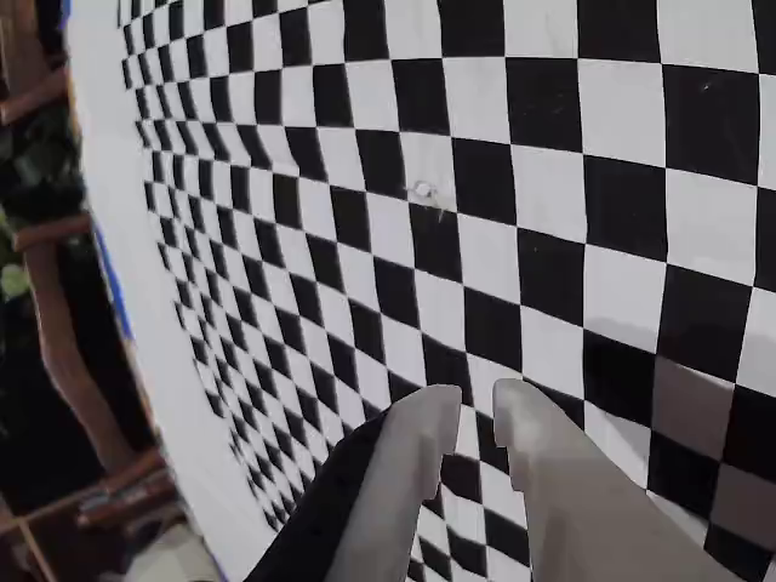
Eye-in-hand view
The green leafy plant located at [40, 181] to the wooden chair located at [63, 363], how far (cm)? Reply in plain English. A string stretched from the green leafy plant located at [40, 181] to the wooden chair located at [63, 363] would measure 31.8 centimetres.
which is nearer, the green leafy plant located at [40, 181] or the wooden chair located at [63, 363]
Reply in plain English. Checking the green leafy plant located at [40, 181] against the wooden chair located at [63, 363], the one with less depth is the wooden chair.
